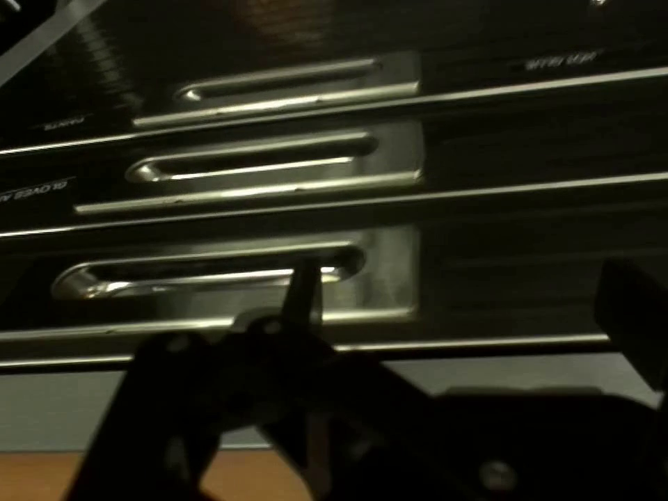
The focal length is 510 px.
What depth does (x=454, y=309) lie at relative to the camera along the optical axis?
7.35 inches

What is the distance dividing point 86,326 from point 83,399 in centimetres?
3.0

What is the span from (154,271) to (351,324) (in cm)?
10.1

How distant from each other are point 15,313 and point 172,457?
19.4 centimetres

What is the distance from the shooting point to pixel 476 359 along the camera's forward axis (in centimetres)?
17.6

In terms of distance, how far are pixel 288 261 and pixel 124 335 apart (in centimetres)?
7.2

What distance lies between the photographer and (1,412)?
220mm

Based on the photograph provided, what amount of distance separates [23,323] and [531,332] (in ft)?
0.690

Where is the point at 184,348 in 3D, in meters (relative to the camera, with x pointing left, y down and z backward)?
(0.030, 0.020, -0.106)

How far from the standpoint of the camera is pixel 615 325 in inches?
5.69

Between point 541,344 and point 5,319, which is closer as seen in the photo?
point 541,344

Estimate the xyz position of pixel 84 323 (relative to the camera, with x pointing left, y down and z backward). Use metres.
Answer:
(0.104, 0.031, -0.223)

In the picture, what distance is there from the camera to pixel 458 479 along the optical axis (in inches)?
2.64

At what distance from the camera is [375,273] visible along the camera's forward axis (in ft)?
0.674

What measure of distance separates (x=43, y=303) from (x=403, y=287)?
0.528ft

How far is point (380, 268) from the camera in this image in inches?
8.13

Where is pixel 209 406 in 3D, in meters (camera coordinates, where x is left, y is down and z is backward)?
(0.027, 0.034, -0.112)

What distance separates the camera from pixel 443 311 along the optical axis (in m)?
0.187

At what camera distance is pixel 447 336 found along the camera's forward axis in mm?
180
